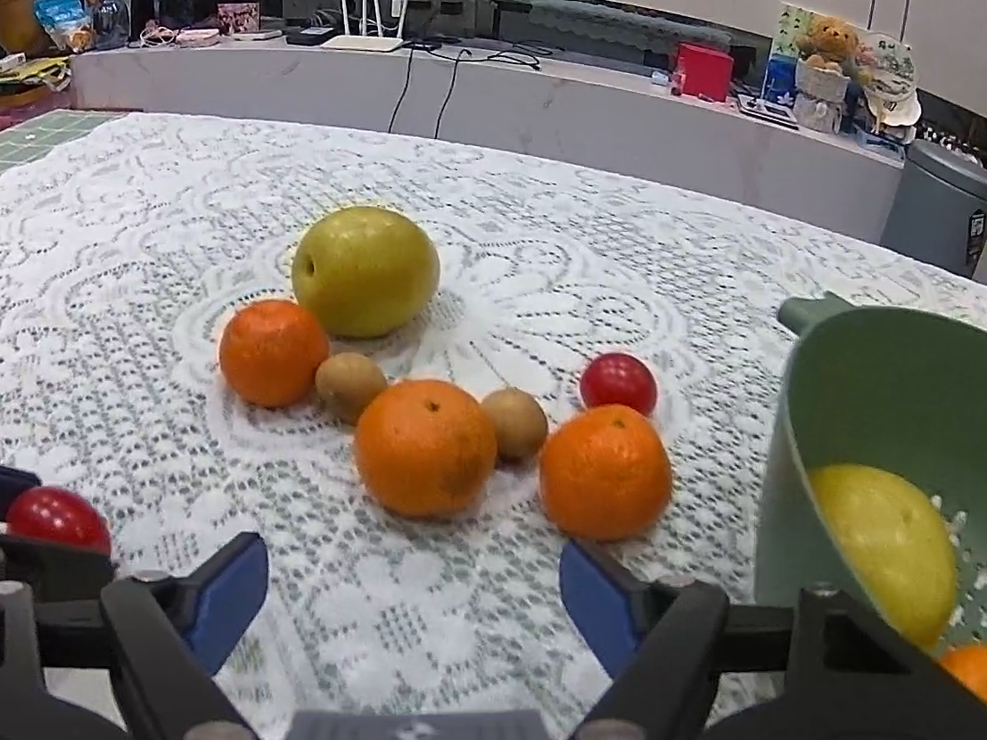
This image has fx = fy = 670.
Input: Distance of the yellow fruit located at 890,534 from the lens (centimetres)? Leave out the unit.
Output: 14.3
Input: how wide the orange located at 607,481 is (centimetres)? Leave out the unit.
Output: 4.3
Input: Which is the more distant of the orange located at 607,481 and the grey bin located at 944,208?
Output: grey bin
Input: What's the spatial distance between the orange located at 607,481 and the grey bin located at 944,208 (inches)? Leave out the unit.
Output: 54.0
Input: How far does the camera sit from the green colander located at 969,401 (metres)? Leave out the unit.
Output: 0.199
